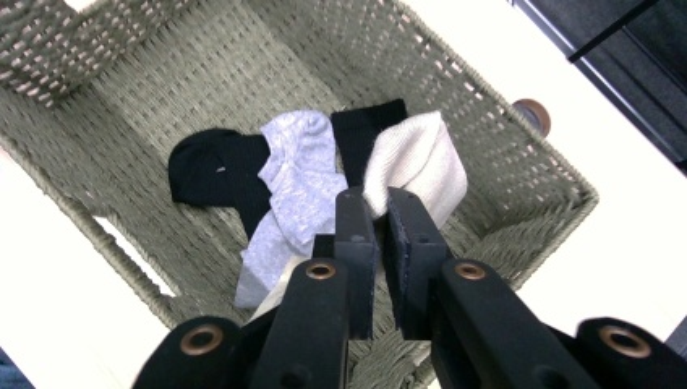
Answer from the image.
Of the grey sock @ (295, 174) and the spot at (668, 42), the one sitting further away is the spot at (668, 42).
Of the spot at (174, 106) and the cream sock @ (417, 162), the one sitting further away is the spot at (174, 106).
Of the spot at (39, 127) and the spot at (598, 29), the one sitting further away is the spot at (598, 29).
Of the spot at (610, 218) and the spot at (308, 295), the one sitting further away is the spot at (610, 218).
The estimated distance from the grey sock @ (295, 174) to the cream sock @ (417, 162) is 187 millimeters.
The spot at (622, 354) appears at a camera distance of 53 millimeters.
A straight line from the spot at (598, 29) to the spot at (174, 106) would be 1288 millimeters long.
